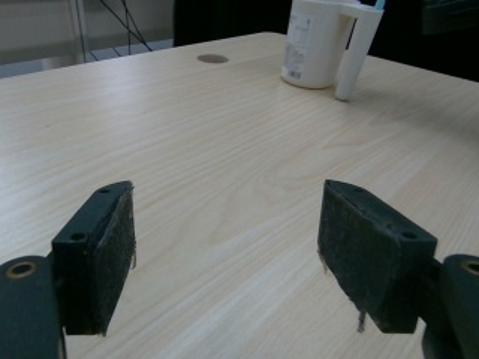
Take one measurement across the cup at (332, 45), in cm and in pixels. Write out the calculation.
Actual size ≈ 9.2 cm
Edges: (287, 39), (367, 51)
Size in pixels = √((367 − 287)² + (51 − 39)²) = 81 px
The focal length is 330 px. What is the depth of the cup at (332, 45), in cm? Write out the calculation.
Depth = focal length × actual size / size in pixels = 330 × 9.2 / 81 = 37.5 cm
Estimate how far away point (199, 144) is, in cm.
28.5
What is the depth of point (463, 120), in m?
0.36
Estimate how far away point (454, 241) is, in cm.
20.8
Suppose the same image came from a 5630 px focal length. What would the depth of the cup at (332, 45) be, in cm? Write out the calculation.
Depth = focal length × actual size / size in pixels = 5630 × 9.2 / 81 = 639.5 cm
